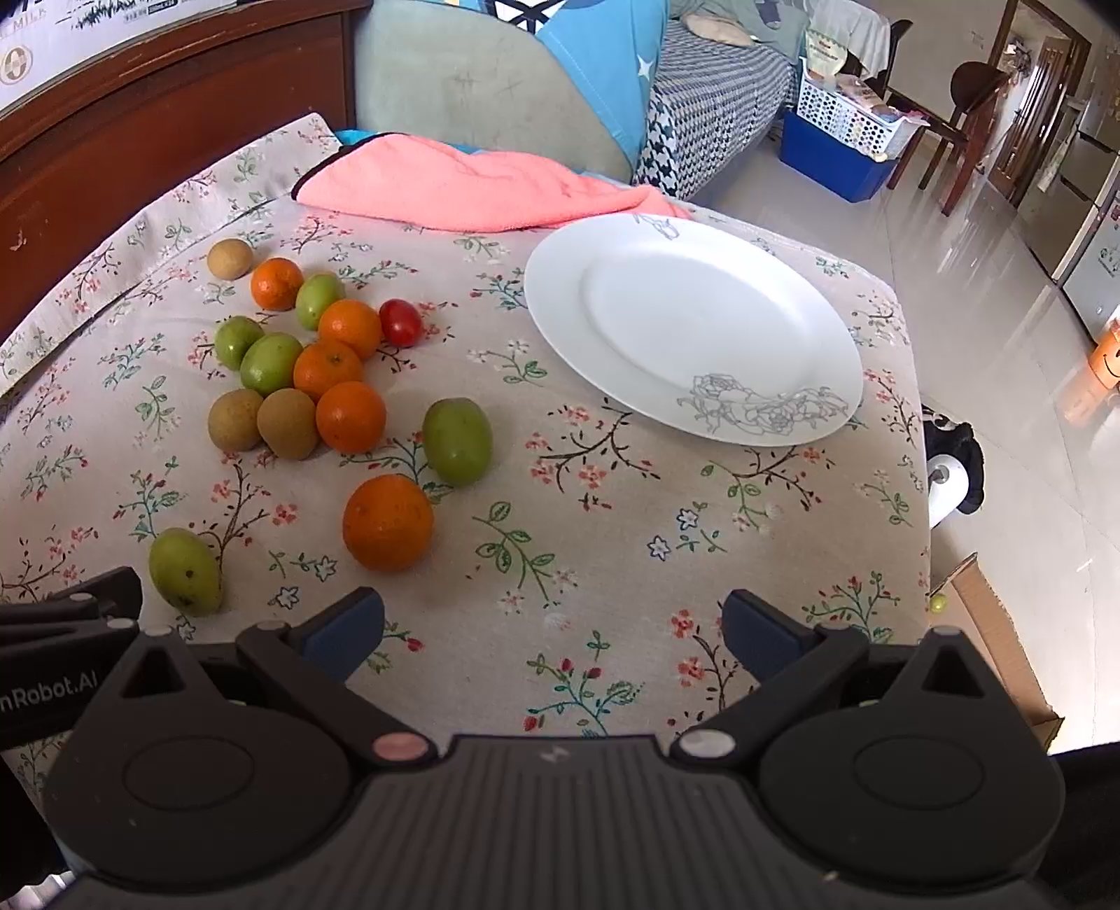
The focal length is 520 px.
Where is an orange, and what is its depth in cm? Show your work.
Pixel: (386, 519)
Endpoints: (388, 474), (388, 570)
Size in pixels = 570 - 474 = 96 px
Real size ~ 3.3 cm
Depth = focal length * real size / size in pixels = 520 * 3.3 / 96 = 17.9 cm
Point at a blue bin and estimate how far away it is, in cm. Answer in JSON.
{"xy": [810, 150], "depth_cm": 131.9}
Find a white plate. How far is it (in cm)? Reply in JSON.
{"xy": [674, 317], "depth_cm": 28.2}
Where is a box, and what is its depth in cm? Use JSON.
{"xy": [974, 607], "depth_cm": 53.0}
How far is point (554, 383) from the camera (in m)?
0.24
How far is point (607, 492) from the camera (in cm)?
21.3
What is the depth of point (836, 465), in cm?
24.0
